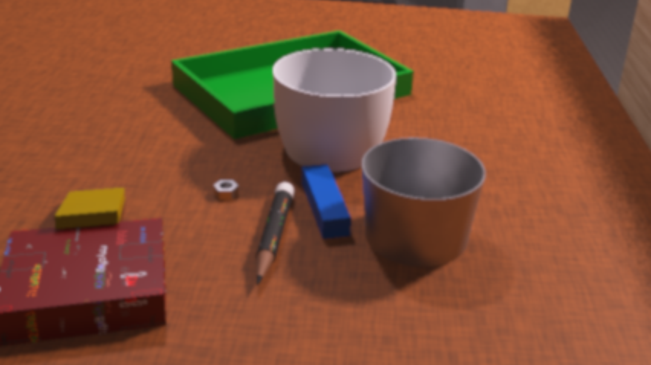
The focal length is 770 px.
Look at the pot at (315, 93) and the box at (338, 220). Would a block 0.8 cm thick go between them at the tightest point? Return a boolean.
true
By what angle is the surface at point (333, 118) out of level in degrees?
about 88°
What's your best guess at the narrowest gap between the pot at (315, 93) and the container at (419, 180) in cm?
about 6.0 cm
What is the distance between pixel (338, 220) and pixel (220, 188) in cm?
about 12.4 cm
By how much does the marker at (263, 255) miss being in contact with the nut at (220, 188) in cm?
about 3.6 cm
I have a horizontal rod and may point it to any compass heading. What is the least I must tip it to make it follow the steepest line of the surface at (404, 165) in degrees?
about 84°
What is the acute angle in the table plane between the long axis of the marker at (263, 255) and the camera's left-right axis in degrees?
about 84°
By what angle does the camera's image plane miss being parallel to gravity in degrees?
about 31°
